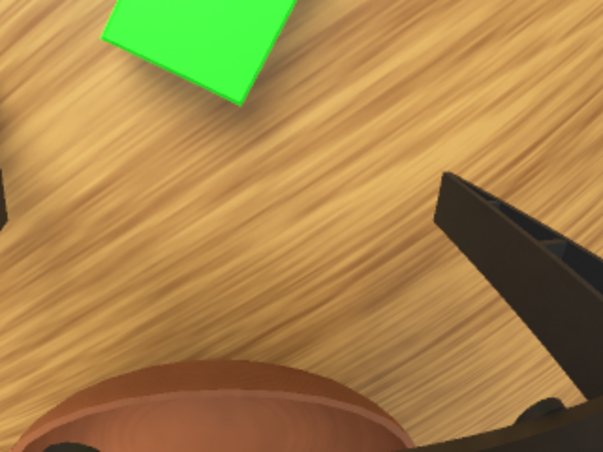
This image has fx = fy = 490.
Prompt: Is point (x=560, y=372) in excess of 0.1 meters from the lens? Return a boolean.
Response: true

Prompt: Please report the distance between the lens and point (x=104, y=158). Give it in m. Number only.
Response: 0.150

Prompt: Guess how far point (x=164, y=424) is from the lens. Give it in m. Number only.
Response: 0.206

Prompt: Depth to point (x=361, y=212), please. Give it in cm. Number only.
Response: 18.0

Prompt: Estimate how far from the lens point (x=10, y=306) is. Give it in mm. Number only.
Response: 168

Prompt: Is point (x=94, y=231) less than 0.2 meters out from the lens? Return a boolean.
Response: true

